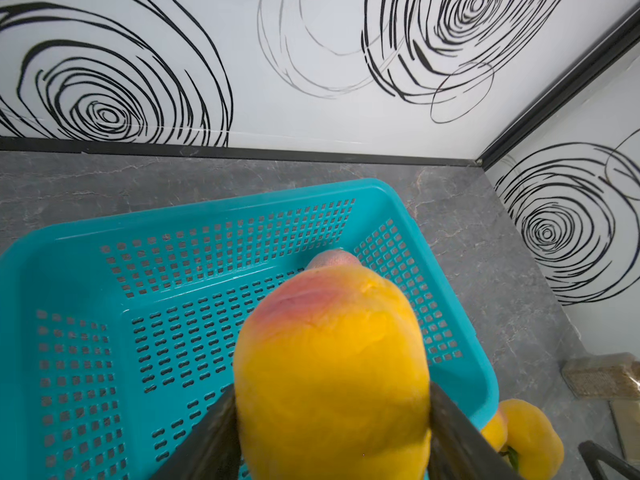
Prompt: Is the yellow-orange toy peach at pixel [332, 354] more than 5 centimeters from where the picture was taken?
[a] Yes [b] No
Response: [a]

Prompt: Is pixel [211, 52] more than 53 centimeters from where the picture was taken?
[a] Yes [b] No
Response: [b]

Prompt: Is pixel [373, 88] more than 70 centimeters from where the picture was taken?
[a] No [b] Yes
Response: [a]

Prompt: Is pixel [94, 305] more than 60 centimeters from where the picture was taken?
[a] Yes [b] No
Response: [b]

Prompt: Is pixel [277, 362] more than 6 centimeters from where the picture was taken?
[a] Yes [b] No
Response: [a]

